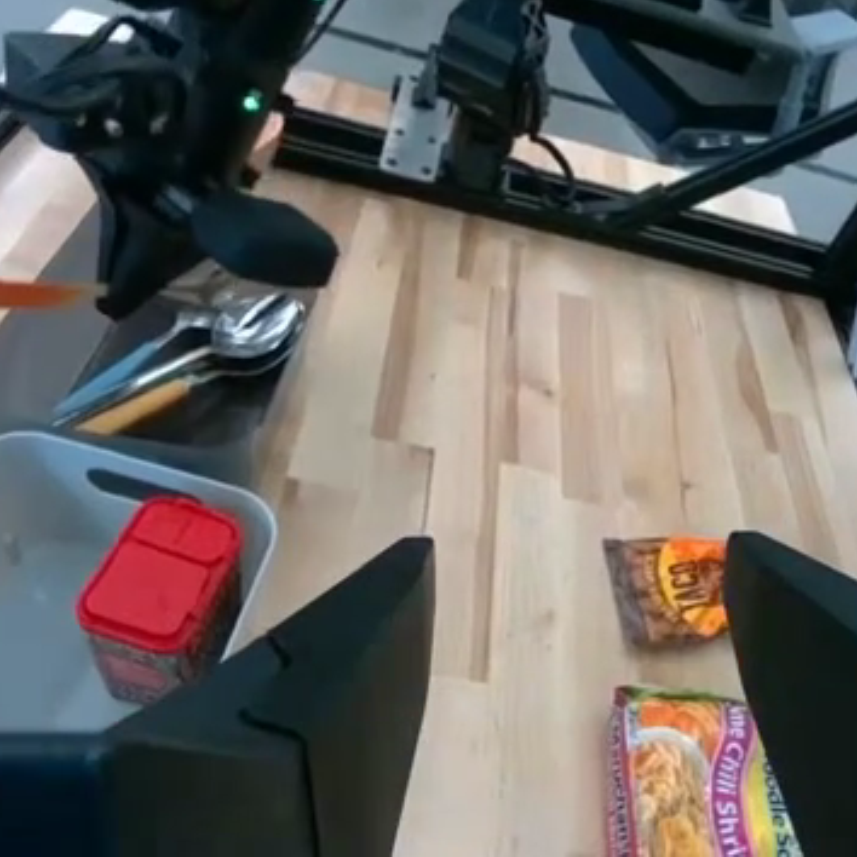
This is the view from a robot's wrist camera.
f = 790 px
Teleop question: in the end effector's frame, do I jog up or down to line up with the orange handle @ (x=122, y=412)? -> down
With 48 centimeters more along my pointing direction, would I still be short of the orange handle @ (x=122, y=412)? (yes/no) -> no
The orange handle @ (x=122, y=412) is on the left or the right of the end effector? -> left
